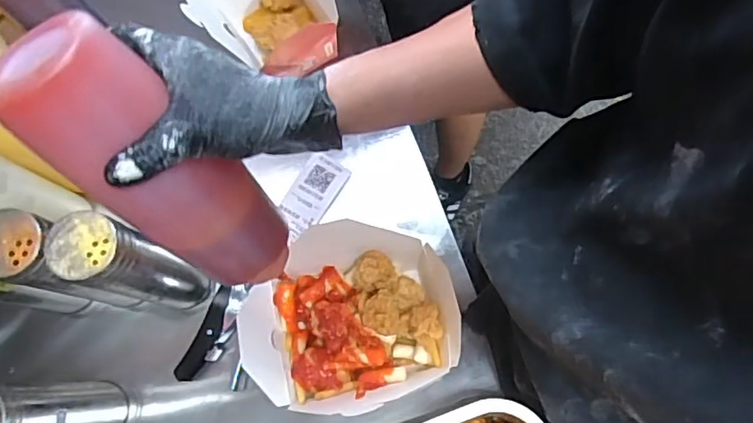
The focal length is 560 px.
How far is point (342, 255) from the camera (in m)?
0.523
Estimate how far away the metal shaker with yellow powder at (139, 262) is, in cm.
55.8
